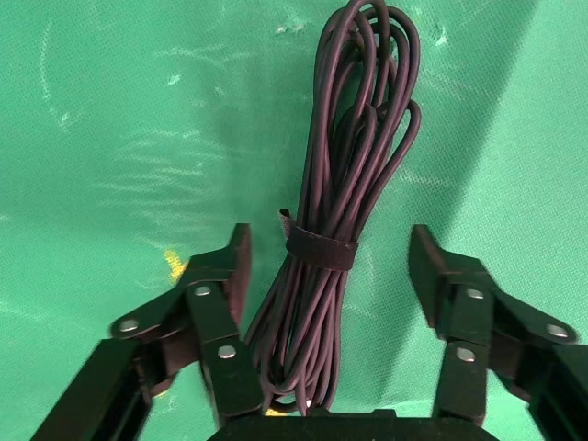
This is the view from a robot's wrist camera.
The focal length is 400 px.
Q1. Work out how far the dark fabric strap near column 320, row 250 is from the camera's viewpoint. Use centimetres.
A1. 15.2 centimetres

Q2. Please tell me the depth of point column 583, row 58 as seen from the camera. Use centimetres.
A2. 16.4 centimetres

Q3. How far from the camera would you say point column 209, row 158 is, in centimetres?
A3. 17.2 centimetres

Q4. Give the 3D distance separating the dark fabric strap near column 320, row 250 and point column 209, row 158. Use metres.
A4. 0.062 metres

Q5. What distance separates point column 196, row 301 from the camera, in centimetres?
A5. 11.0 centimetres

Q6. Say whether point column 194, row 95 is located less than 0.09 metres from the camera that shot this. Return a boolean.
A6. False

